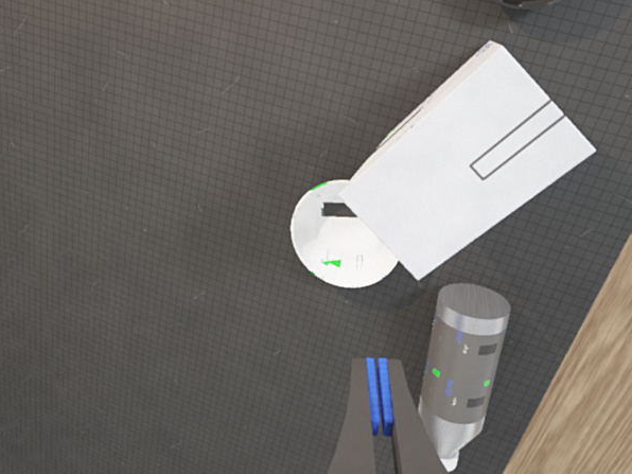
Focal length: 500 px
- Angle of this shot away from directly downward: 28 degrees
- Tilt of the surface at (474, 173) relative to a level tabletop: 0 degrees
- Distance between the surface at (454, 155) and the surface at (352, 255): 24.5 cm
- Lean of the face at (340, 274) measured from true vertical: 36 degrees
